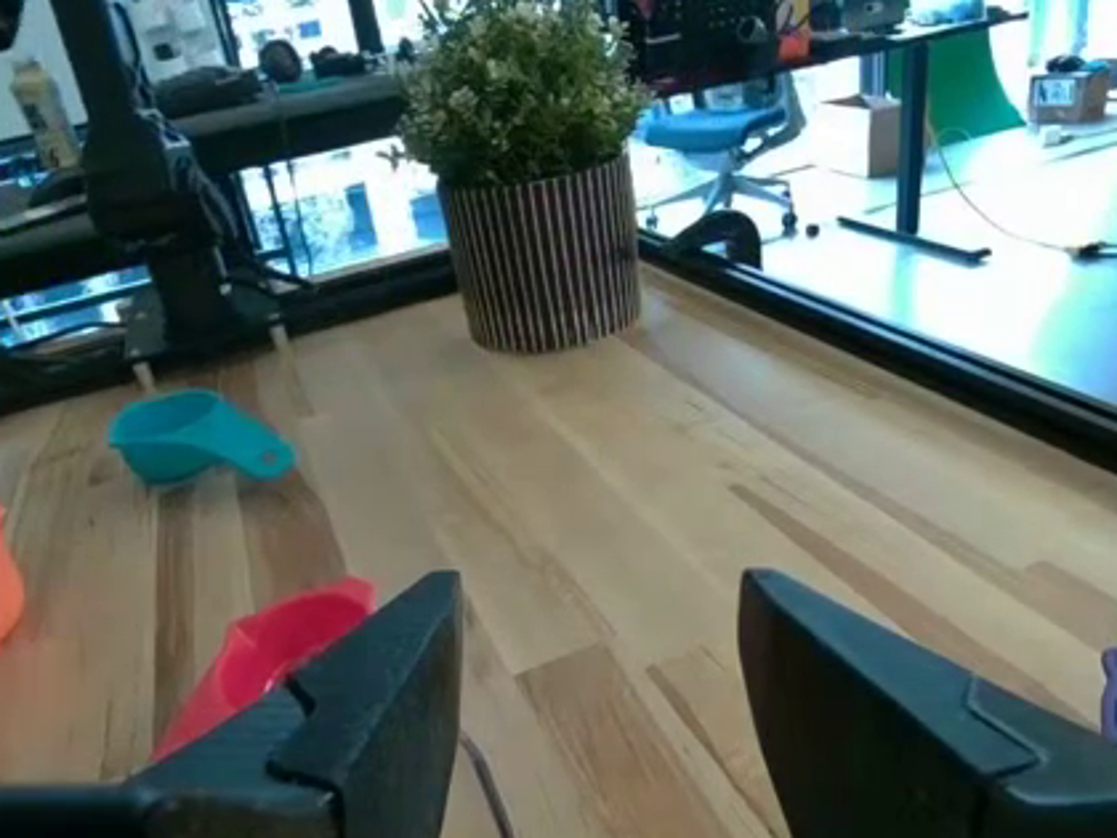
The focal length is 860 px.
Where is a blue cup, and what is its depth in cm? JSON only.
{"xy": [184, 432], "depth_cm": 49.0}
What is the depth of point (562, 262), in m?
0.568
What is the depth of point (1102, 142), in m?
3.902
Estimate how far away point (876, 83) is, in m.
3.581
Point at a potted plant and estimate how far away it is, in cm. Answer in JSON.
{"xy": [527, 99], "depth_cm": 51.1}
